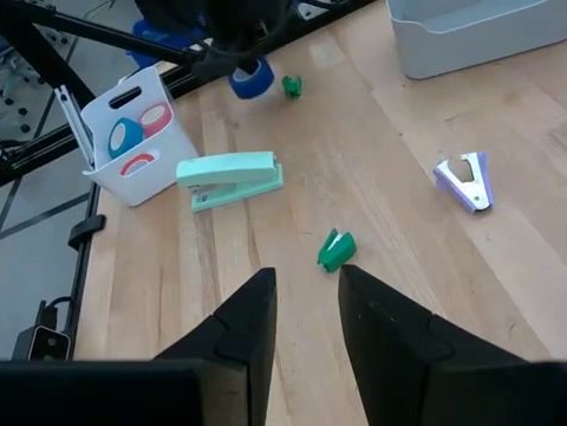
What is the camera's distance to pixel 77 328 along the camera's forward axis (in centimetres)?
42.9

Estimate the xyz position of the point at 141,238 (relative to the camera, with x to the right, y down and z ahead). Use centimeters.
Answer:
(-18.2, 3.2, 48.2)

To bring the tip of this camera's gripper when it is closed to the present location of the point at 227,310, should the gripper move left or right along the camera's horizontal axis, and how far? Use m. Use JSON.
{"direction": "left", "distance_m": 0.017}

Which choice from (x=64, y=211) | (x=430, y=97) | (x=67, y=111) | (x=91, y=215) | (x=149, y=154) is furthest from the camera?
(x=64, y=211)

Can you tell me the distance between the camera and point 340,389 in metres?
0.29

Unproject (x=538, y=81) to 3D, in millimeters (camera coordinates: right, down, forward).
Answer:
(263, -136, 403)

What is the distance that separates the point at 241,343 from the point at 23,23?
66.0cm

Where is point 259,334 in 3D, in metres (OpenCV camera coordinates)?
(-0.004, 0.022, 0.068)

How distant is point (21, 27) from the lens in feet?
1.74

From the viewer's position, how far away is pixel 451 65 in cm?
44.7

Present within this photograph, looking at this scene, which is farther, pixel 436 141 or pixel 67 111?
pixel 67 111

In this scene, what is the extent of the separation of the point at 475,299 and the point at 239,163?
0.26m

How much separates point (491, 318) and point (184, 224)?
33.6 centimetres

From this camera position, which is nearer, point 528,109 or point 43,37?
point 528,109

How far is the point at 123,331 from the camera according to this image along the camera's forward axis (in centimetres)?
40.3

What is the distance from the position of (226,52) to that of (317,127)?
0.462 feet

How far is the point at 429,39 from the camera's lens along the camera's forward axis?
16.53 inches

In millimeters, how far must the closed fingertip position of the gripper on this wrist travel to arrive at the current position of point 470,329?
231

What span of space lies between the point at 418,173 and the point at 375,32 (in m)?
0.28

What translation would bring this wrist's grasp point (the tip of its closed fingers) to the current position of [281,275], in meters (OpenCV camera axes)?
(-0.008, 0.041, 0.265)

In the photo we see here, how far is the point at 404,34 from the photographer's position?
1.398ft

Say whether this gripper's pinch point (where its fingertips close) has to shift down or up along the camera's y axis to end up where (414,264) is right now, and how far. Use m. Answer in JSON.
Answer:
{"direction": "down", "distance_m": 0.025}

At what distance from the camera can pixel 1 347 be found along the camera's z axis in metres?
1.70

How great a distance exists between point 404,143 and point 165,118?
357 mm

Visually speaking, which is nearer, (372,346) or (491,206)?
(372,346)

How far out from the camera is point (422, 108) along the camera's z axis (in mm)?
439

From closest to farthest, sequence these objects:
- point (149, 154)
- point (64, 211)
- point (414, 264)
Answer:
point (414, 264), point (149, 154), point (64, 211)
